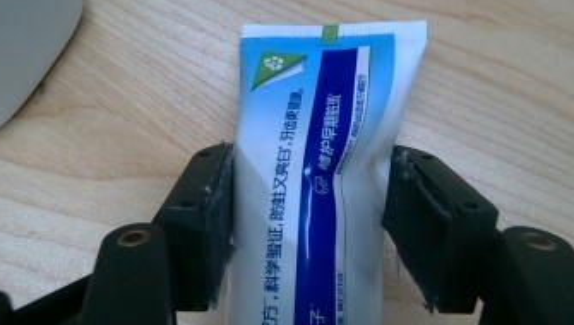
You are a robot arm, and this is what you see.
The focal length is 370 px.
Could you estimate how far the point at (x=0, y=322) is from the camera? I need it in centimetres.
around 5.1 cm
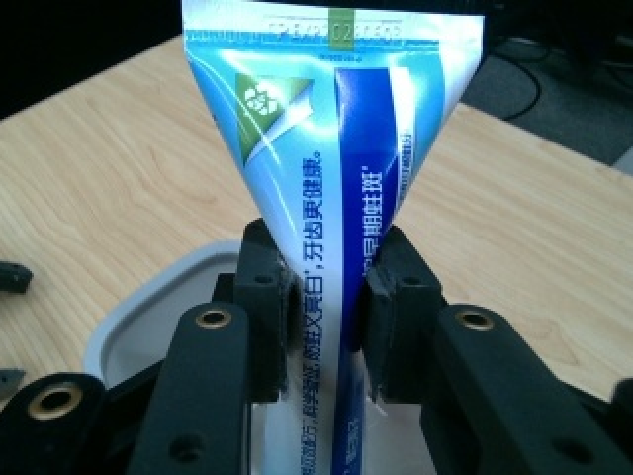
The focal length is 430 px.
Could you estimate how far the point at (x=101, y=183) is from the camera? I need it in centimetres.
around 34.4 cm
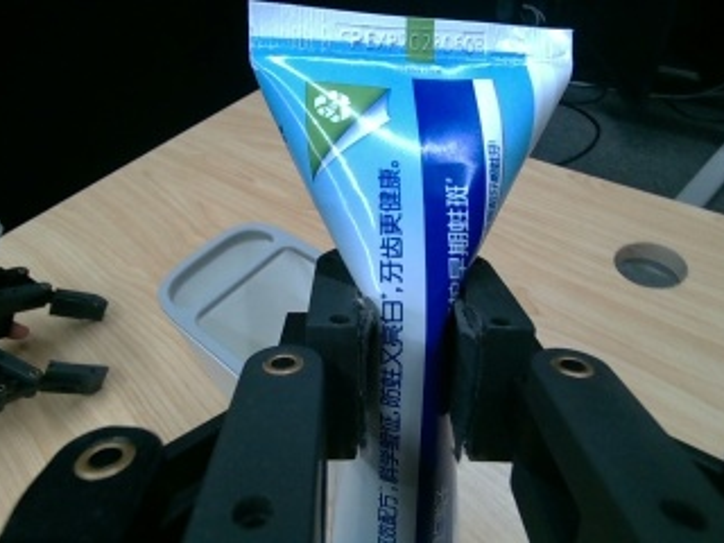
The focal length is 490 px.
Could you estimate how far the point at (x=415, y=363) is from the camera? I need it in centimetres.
around 8.7 cm
